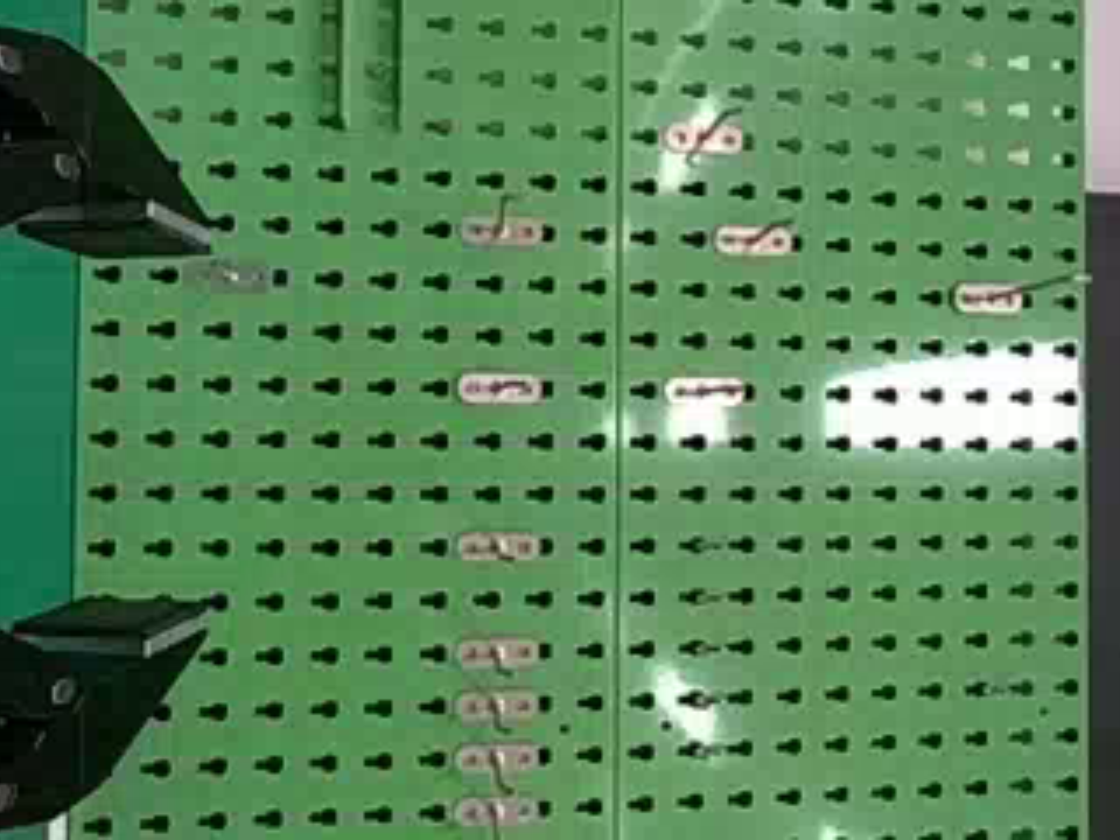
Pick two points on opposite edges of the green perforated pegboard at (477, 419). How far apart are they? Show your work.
Physical size ~ 96.7 cm
Endpoints: (82, 419), (1079, 419)
Size in pixels = 1079 - 82 = 997 px
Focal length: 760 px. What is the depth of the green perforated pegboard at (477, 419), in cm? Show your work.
Depth = focal length * physical size / size in pixels = 760 * 96.7 / 997 = 73.7 cm
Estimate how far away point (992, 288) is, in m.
0.759
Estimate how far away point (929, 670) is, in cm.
74.1
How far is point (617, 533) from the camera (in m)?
0.714
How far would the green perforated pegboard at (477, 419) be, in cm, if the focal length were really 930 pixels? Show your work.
Depth = focal length * physical size / size in pixels = 930 * 96.7 / 997 = 90.2 cm
